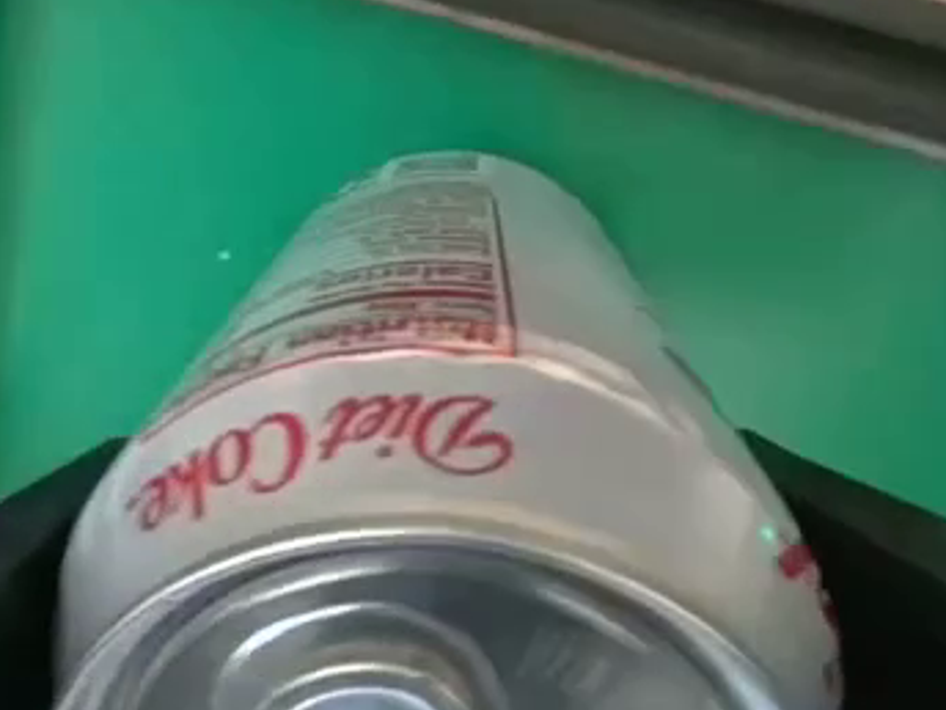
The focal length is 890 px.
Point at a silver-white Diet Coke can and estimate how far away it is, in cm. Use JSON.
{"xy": [449, 609], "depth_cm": 6.4}
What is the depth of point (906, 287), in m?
0.16
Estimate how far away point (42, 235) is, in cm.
18.0
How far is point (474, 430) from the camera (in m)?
0.07
